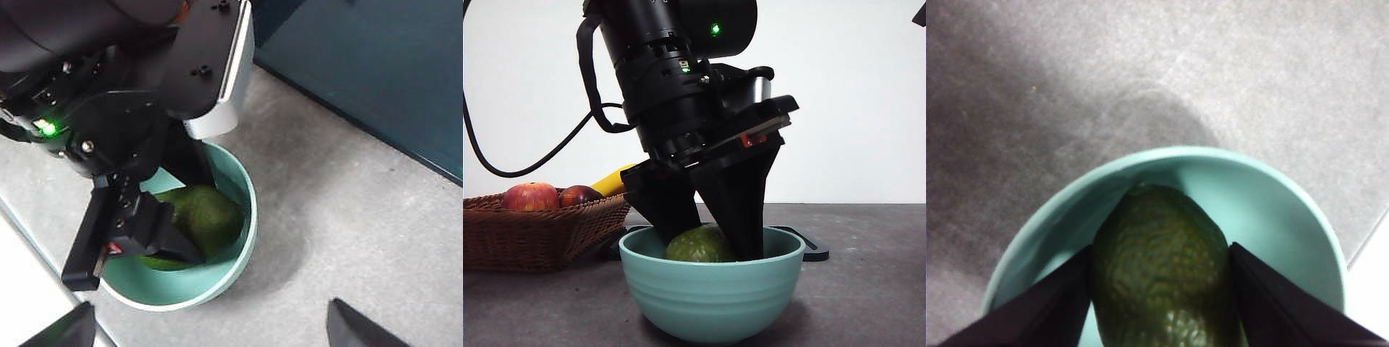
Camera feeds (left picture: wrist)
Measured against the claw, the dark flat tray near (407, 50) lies right.
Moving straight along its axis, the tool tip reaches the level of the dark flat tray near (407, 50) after 27.6 cm.
